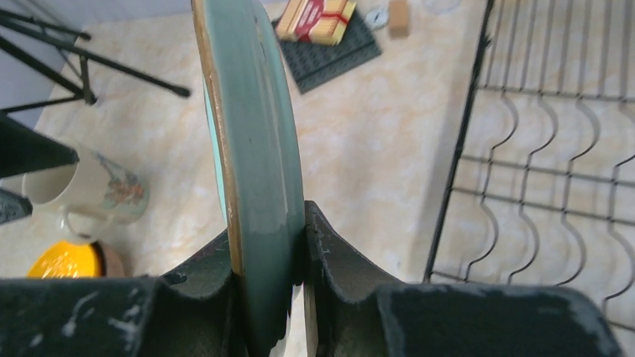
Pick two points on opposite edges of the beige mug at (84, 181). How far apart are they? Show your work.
True size ≈ 8.9 cm
Endpoints: (57, 215), (105, 157)
Apparent size = √((105 - 57)² + (215 - 157)²) = 75 px
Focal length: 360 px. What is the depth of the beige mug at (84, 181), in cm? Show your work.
Distance from the camera = focal length × true size / apparent size = 360 × 8.9 / 75 = 42.7 cm
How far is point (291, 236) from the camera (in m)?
0.098
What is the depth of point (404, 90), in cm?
47.5
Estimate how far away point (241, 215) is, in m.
0.078
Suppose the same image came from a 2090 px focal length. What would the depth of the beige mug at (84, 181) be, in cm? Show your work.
Distance from the camera = focal length × true size / apparent size = 2090 × 8.9 / 75 = 248.0 cm
